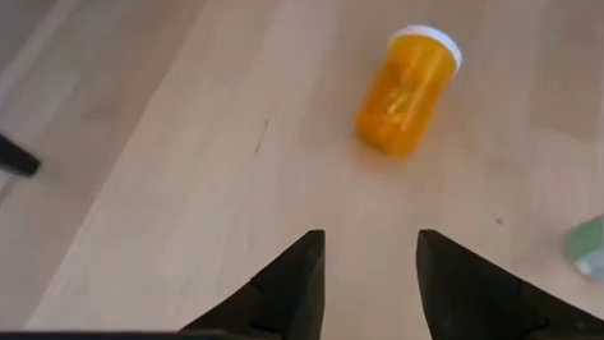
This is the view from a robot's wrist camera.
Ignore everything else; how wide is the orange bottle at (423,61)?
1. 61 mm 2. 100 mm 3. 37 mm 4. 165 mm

3

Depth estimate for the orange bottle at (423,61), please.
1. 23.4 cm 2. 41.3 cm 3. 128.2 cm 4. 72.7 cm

1

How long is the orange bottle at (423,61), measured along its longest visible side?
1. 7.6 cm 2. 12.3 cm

1

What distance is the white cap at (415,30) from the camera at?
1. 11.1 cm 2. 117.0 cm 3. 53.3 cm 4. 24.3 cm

4

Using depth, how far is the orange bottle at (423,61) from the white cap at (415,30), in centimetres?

2.3 cm.

